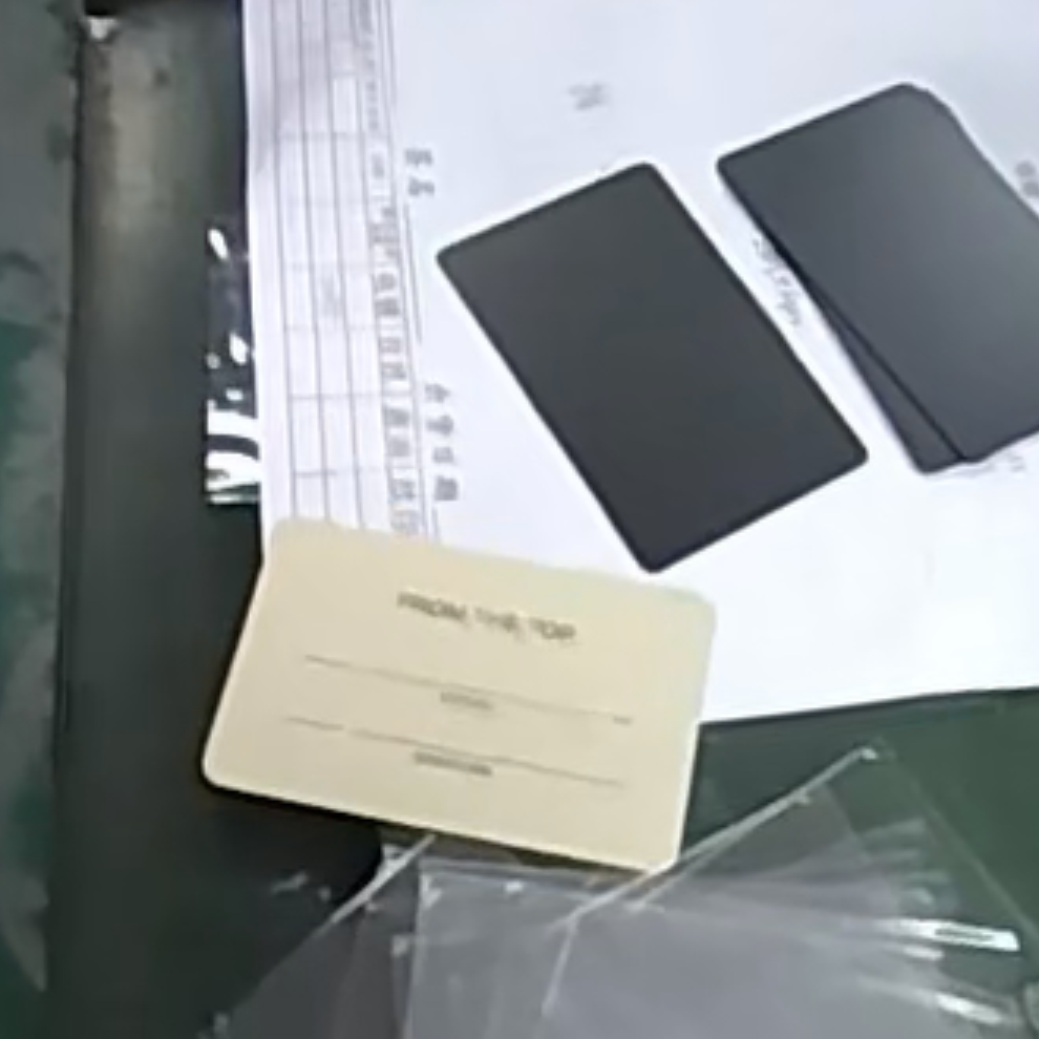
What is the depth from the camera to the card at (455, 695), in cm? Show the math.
Opposite edges: (233, 653), (697, 744)
True size across the line of sight ≈ 8.6 cm
Size in the image = sqrt((697 - 233)^2 + (744 - 653)^2) = 473 px
Focal length ≈ 1840 px
Depth = focal length * true size / size in the image = 1840 * 8.6 / 473 = 33.5 cm
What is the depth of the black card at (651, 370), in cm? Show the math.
Opposite edges: (545, 204), (759, 520)
True size across the line of sight ≈ 7.8 cm
Size in the image = sqrt((759 - 545)^2 + (520 - 204)^2) = 382 px
Depth = focal length * true size / size in the image = 1840 * 7.8 / 382 = 37.6 cm
